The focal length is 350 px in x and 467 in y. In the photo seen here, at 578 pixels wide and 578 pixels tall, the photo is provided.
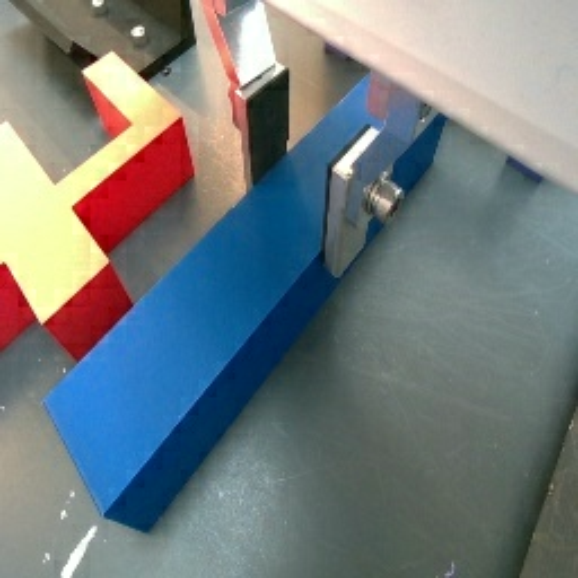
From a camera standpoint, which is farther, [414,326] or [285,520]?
[414,326]

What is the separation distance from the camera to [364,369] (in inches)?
6.00

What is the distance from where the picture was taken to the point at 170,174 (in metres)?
0.189

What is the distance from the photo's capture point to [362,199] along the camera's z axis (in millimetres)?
125

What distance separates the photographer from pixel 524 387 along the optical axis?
0.484 feet

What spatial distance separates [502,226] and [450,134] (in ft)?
0.185

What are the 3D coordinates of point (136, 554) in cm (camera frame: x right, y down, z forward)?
(-5.2, 7.2, 12.6)

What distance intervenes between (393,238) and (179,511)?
136 mm

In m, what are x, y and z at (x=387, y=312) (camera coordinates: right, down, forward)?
(0.049, 0.008, 0.164)

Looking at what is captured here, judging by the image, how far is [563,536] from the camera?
0.371 feet

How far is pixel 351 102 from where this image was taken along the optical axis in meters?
0.183

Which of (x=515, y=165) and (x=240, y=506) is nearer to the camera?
(x=240, y=506)

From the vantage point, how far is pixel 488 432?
14.0 cm

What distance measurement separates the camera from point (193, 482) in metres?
0.135

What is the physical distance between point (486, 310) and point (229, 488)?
0.129m

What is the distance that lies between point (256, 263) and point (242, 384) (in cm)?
3.7

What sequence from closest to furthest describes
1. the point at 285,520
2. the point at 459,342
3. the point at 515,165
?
the point at 285,520 < the point at 459,342 < the point at 515,165

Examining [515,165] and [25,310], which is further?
[515,165]

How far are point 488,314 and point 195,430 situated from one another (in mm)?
135

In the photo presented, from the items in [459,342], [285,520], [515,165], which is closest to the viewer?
[285,520]

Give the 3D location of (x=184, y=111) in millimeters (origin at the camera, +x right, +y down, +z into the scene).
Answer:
(-63, -86, 226)

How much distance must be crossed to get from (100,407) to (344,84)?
0.203 metres

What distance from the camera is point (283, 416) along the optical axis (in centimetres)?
14.5
